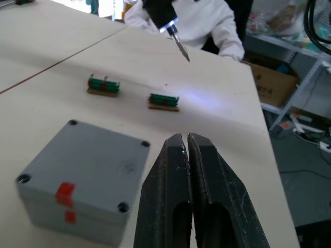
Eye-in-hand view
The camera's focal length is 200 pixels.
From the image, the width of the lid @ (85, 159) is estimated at 7.6 cm.
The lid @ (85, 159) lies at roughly 15.2 cm from the camera.
